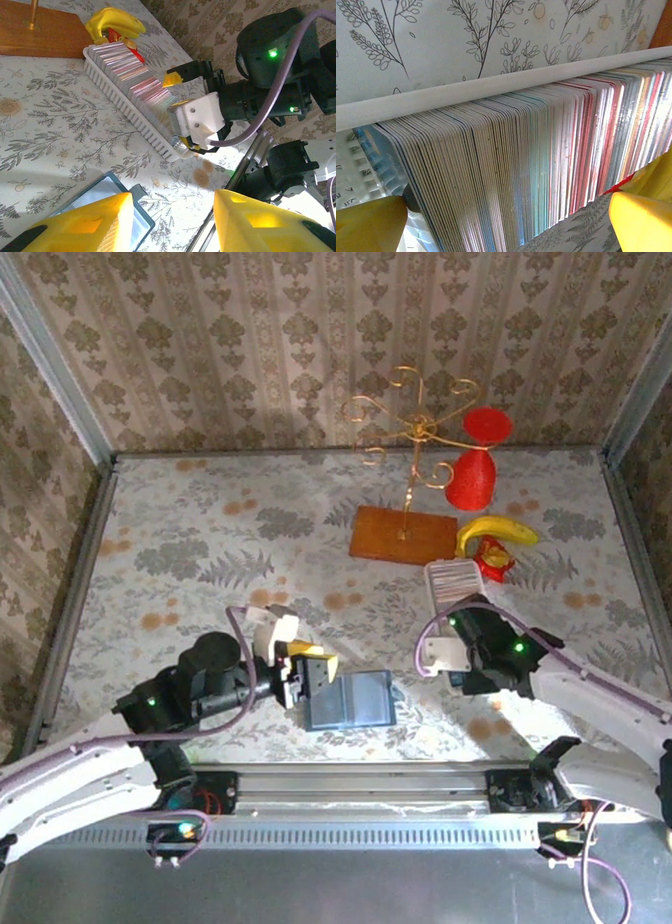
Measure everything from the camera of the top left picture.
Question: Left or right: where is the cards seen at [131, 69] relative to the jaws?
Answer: left

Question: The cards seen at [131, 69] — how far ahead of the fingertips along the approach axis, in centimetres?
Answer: 32.2 cm

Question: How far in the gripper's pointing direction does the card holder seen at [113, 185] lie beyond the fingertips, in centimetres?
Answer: 15.2 cm

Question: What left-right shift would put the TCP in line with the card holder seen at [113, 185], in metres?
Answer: 0.082 m to the left

